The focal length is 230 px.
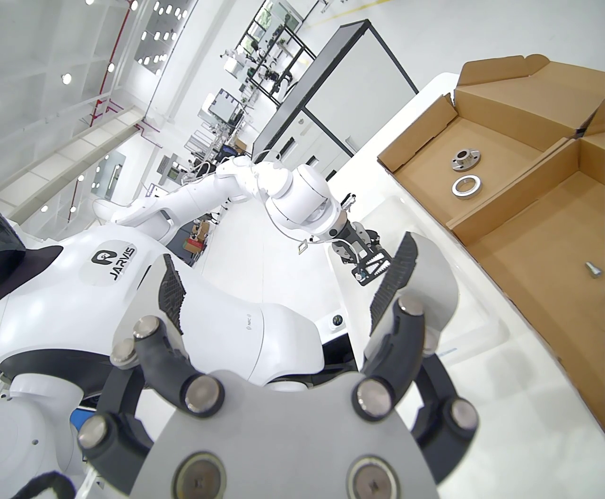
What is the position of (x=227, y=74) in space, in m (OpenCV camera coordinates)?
(-1.243, -3.461, 4.565)

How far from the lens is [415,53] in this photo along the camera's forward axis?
209.2cm

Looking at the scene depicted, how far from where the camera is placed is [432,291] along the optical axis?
0.249 feet

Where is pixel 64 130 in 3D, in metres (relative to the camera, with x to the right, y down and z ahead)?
(-4.433, -2.250, 4.321)

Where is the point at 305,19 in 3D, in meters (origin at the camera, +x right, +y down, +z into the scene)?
(0.344, -4.070, 3.879)

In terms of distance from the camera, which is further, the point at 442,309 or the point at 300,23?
the point at 300,23

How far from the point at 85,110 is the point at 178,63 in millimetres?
2203

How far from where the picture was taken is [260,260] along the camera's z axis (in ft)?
10.175

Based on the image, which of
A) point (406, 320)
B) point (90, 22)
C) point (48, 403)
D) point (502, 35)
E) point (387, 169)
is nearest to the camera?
point (406, 320)

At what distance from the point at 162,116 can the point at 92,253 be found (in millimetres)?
6333

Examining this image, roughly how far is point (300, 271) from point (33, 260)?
6.466ft

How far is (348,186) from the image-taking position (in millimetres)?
792

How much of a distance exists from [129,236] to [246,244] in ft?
10.971

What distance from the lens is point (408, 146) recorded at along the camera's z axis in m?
0.577

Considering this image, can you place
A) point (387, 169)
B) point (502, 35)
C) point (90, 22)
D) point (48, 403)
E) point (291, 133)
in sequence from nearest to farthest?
point (48, 403) → point (387, 169) → point (291, 133) → point (502, 35) → point (90, 22)

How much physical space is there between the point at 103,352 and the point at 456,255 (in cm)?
58.9

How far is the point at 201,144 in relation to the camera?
16.686 feet

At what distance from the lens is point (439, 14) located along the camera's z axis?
80.13 inches

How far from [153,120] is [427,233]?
669.9 centimetres

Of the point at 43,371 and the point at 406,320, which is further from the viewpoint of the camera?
the point at 43,371

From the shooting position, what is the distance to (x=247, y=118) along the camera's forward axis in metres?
4.332

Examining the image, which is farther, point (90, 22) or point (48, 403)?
point (90, 22)

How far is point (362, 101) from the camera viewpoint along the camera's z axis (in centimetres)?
90.0
